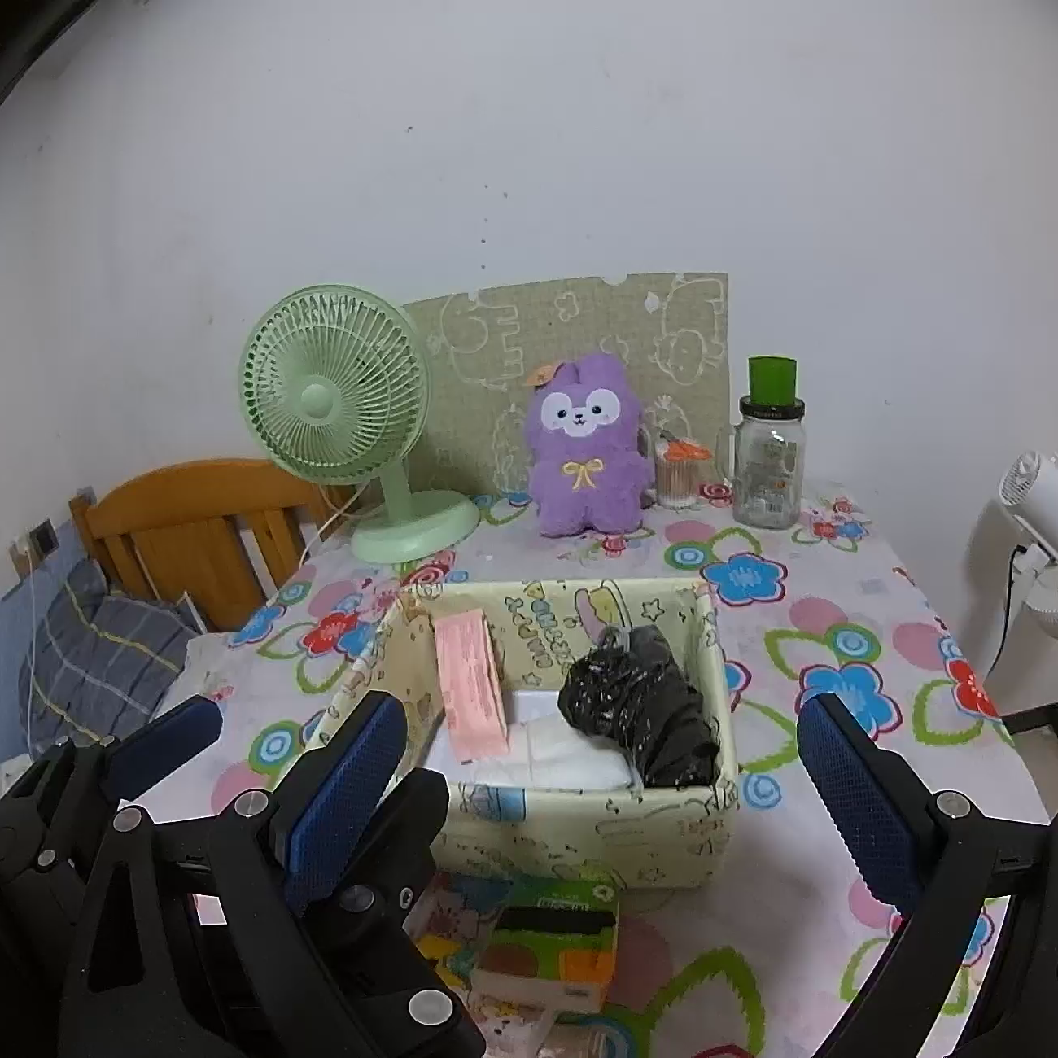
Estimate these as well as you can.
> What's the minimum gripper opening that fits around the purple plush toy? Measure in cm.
12.5 centimetres
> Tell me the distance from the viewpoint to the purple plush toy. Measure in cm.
54.4 centimetres
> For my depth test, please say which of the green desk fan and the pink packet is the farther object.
the green desk fan
